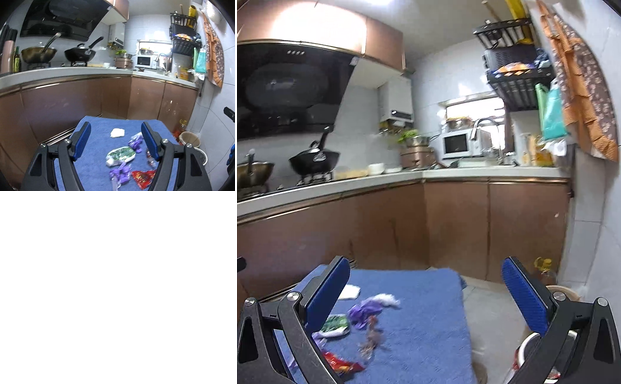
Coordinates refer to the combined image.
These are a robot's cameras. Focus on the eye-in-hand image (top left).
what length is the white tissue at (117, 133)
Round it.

3 inches.

